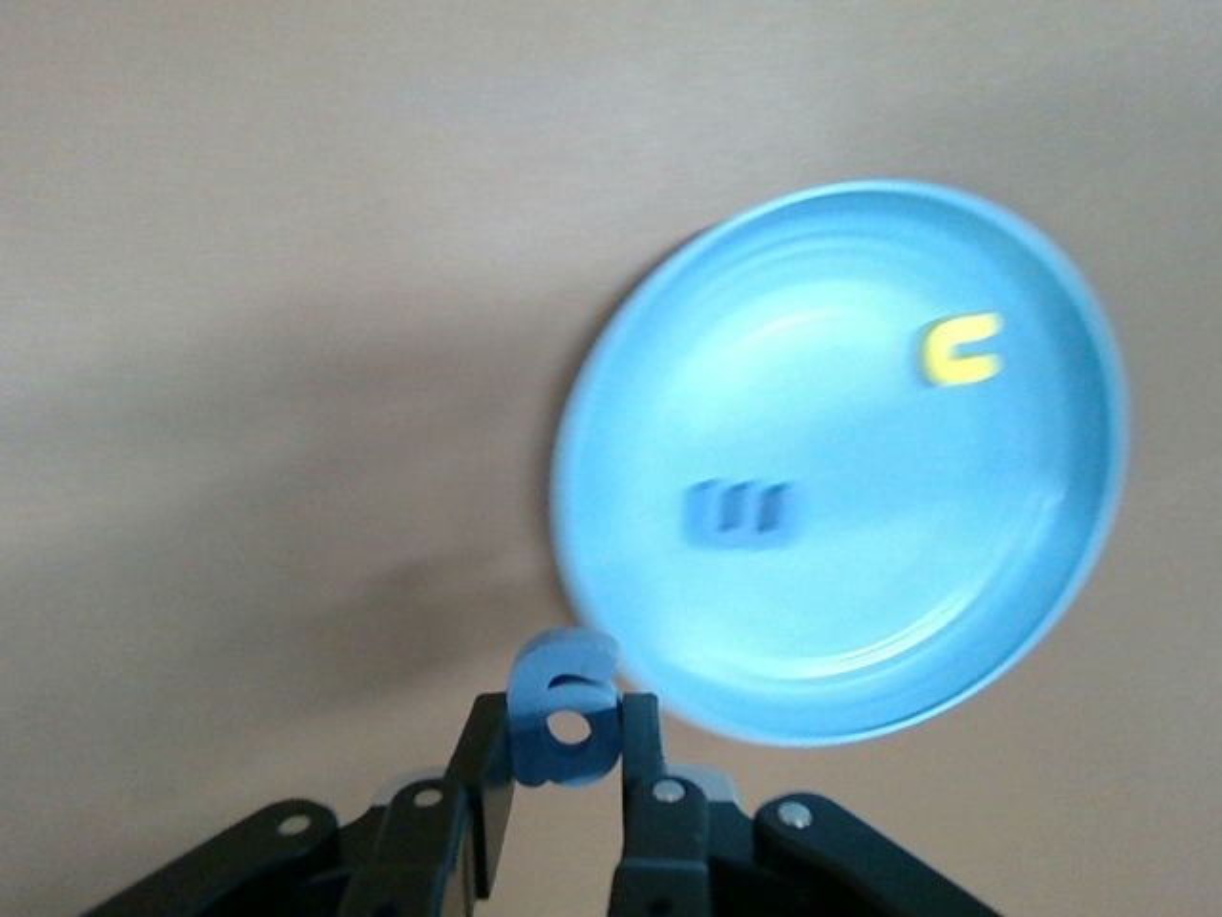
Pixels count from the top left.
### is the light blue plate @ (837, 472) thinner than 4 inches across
no

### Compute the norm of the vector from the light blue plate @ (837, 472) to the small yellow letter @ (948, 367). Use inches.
2.0 inches

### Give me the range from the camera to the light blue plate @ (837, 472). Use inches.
10.5 inches

